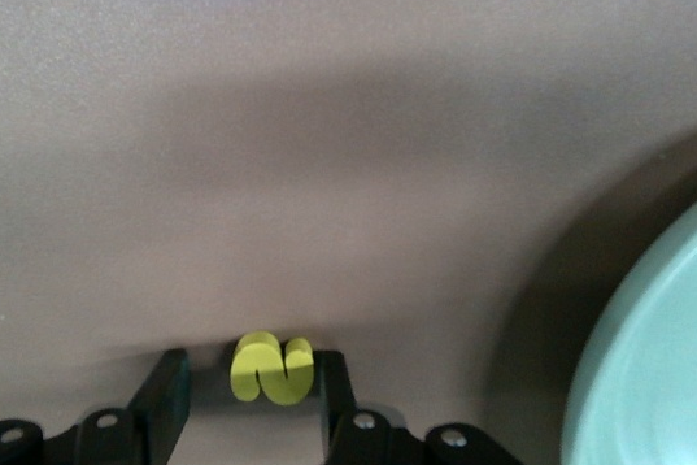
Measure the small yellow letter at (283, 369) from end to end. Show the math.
True span ≈ 2.4 cm
Opposite edges: (232, 364), (313, 372)
Span in pixels = √((313 - 232)² + (372 - 364)²) = 81 px
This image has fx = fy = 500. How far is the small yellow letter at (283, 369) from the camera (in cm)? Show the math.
Distance = focal length · true span / span in pixels = 500 · 2.4 / 81 = 14.8 cm
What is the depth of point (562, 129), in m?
0.139
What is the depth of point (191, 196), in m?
0.142
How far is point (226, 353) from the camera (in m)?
0.154
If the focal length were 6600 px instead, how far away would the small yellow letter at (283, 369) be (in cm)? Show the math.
Distance = focal length · true span / span in pixels = 6600 · 2.4 / 81 = 195.6 cm
